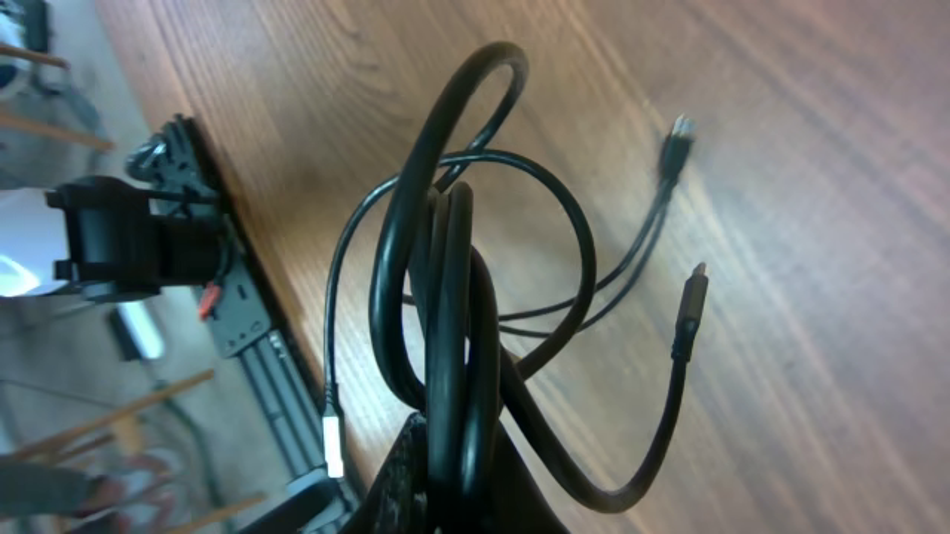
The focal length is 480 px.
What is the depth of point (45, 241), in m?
0.300
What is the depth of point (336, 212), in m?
0.445
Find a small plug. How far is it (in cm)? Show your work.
Pixel: (677, 143)
Opposite edges: (663, 180), (688, 118)
Apparent span = √((688 − 663)² + (180 − 118)²) = 67 px
Physical span ≈ 4.8 cm
Distance = focal length × physical span / apparent span = 480 × 4.8 / 67 = 34.4 cm
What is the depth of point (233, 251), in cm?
45.2
